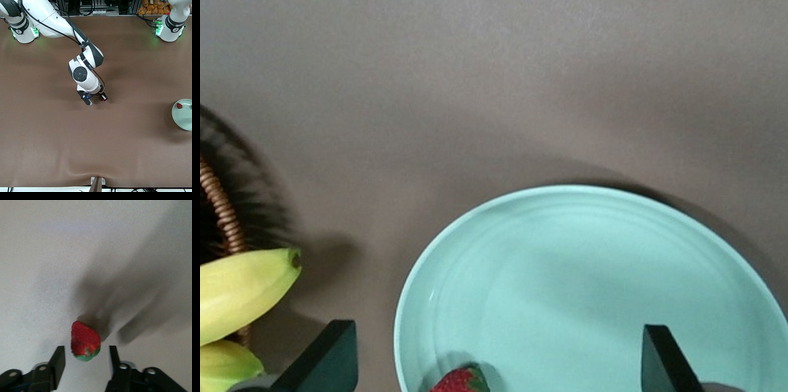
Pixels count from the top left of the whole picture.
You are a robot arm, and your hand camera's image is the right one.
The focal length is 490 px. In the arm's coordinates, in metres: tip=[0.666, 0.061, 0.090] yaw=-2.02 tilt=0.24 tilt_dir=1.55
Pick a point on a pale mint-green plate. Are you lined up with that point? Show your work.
Pale mint-green plate: pixel (625, 276)
Where the gripper would land: (547, 258)
Error right in the image ~ 0.040 m
Error up in the image ~ -0.006 m
Image right, in the arm's axes = (cos(yaw), sin(yaw)) = (cos(-2.02), sin(-2.02)) = (-0.434, -0.901)
Image up, in the arm's axes = (-sin(yaw), cos(yaw)) = (0.901, -0.434)
Move = error right * image right + error up * image up = 0.040 * (-0.434, -0.901) + (-0.006) * (0.901, -0.434) = (-0.023, -0.033) m
Target = tip + move = (0.666, 0.061) + (-0.023, -0.033) = (0.643, 0.028) m
Length of the move = sqrt((-0.023)**2 + (-0.033)**2) = 0.040 m
Lined up (within 0.02 m)? 0.040 >= 0.02, so no
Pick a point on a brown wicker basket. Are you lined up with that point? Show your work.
Brown wicker basket: pixel (200, 188)
Where the gripper would land: (547, 258)
Error right in the image ~ -0.197 m
Error up in the image ~ 0.033 m
Image right, in the arm's axes = (cos(yaw), sin(yaw)) = (cos(-2.02), sin(-2.02)) = (-0.434, -0.901)
Image up, in the arm's axes = (-sin(yaw), cos(yaw)) = (0.901, -0.434)
Move = error right * image right + error up * image up = -0.197 * (-0.434, -0.901) + 0.033 * (0.901, -0.434) = (0.115, 0.163) m
Target = tip + move = (0.666, 0.061) + (0.115, 0.163) = (0.781, 0.224) m
Length of the move = sqrt(0.115**2 + 0.163**2) = 0.199 m
Lined up (within 0.02 m)? 0.199 >= 0.02, so no
